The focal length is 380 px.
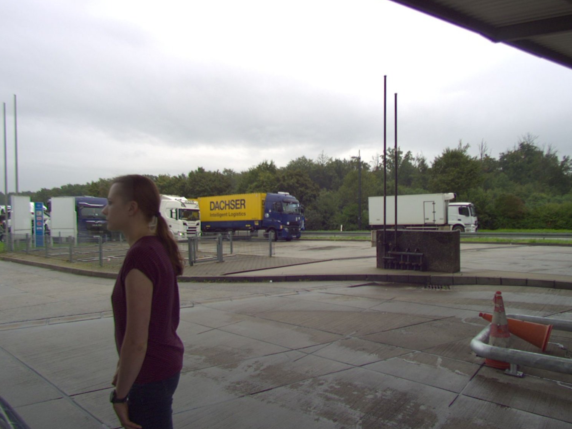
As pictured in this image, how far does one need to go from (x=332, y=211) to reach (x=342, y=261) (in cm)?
4055

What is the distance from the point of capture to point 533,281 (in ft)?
26.8

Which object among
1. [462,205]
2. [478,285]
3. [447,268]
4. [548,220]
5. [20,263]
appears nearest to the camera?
[478,285]

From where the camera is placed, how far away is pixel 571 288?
7733 millimetres

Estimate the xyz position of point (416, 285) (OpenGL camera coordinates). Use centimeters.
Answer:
(317, -166, -907)

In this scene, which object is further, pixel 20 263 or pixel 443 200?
pixel 443 200

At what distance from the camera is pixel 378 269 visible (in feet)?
34.8

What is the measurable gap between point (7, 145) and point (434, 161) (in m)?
41.0

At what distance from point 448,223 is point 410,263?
27317 millimetres

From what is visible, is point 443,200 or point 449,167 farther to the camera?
point 449,167

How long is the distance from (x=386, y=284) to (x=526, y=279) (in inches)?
120

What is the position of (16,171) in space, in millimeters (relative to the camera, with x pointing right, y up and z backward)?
(-17819, 2791, -26050)

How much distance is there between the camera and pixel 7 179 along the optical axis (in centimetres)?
2771

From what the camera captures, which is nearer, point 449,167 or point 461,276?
point 461,276

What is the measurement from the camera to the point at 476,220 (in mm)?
33999

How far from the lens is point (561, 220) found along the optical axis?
3702 cm

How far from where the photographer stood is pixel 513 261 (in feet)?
44.7

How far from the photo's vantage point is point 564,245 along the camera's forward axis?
2092cm

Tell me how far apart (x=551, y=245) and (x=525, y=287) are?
1700 cm

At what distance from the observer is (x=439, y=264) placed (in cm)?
951

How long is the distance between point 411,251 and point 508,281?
2393 millimetres

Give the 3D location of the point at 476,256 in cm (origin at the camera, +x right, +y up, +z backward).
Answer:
(803, -173, -1563)

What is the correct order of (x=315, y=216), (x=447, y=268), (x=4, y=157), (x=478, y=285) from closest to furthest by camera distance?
(x=478, y=285), (x=447, y=268), (x=4, y=157), (x=315, y=216)
